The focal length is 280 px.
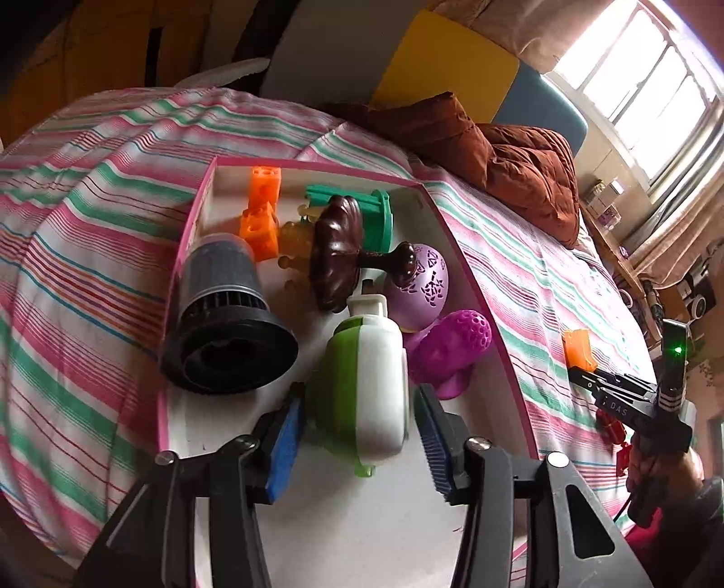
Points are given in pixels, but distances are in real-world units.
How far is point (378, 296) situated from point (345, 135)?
286 millimetres

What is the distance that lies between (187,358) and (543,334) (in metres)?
0.294

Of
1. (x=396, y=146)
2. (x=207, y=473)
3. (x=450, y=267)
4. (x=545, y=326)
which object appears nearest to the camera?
(x=207, y=473)

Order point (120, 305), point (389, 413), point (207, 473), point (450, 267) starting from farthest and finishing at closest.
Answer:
point (450, 267) > point (120, 305) > point (389, 413) > point (207, 473)

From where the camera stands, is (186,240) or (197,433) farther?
(186,240)

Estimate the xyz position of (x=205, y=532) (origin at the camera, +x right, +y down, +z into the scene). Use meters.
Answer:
(-0.070, 0.097, 0.082)

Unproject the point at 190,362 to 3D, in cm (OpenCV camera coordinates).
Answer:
(-6.7, 1.8, 9.4)

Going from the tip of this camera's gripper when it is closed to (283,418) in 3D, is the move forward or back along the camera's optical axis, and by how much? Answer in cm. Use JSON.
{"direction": "back", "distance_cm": 4.0}

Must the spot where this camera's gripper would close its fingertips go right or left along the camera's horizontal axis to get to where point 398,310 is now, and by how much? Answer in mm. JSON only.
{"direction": "right", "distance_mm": 22}

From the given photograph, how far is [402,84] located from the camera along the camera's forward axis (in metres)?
0.626

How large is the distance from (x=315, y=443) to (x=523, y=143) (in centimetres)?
69.8

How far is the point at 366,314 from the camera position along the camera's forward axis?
12.9 centimetres

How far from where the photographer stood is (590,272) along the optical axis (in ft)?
1.486

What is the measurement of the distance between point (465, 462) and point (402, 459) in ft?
0.242

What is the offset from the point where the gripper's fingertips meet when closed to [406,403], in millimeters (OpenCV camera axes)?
(16, -4, -36)

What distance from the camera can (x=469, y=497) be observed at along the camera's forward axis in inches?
2.41

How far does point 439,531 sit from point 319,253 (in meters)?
0.163

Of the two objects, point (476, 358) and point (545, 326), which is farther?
point (545, 326)

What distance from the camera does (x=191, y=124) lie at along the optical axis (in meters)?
0.233

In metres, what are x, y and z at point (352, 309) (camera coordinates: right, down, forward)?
(-0.003, -0.003, 0.132)

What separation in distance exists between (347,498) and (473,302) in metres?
0.148

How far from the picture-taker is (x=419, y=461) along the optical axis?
5.41 inches

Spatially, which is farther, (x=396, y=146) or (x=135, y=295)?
(x=396, y=146)

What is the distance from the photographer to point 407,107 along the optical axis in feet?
0.974

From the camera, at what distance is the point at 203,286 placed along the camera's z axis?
10.0 centimetres

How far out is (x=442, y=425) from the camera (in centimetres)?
8.5

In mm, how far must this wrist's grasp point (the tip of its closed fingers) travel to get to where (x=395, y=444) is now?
47
